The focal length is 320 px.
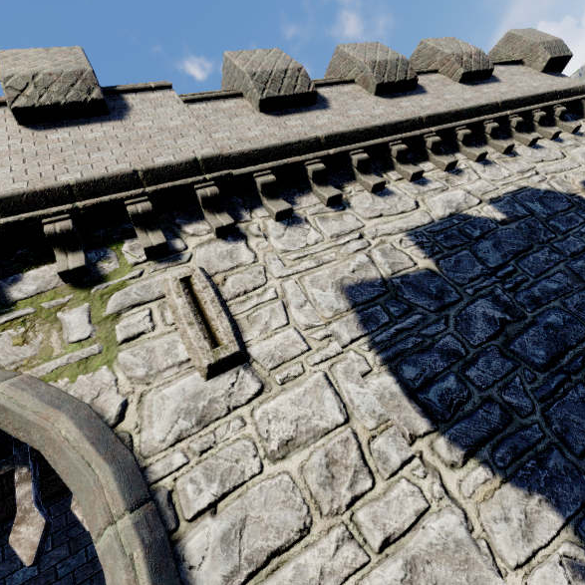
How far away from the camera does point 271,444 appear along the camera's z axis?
125 inches

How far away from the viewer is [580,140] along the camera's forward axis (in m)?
8.18

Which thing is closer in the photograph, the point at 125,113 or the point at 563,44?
the point at 125,113

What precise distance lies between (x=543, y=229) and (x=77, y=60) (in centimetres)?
901

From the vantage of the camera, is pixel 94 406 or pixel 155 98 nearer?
pixel 94 406

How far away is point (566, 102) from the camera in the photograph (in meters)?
8.67

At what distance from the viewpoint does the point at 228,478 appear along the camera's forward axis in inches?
118

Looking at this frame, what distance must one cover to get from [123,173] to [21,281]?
1.93m

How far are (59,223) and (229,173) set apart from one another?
2.43 meters

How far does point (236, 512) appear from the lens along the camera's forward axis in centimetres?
285

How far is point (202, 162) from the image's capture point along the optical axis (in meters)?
5.08

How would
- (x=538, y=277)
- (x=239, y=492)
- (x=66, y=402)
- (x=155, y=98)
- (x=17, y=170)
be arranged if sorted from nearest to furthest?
(x=239, y=492)
(x=66, y=402)
(x=17, y=170)
(x=538, y=277)
(x=155, y=98)

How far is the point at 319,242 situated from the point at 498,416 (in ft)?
10.5

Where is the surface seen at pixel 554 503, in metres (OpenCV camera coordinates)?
(2.56, 2.06, 3.11)

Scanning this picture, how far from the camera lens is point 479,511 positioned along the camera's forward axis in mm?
3020

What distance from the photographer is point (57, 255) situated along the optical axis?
4185 mm

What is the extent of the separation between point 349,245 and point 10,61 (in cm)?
656

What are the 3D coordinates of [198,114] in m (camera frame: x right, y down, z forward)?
(-1.80, -3.44, 6.09)

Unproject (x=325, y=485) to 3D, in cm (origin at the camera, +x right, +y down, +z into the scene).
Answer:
(31, 180, 302)

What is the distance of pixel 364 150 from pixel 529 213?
339cm

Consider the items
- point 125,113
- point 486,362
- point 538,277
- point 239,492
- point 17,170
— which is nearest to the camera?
point 239,492

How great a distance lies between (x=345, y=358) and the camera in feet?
12.5

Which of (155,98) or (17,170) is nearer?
(17,170)
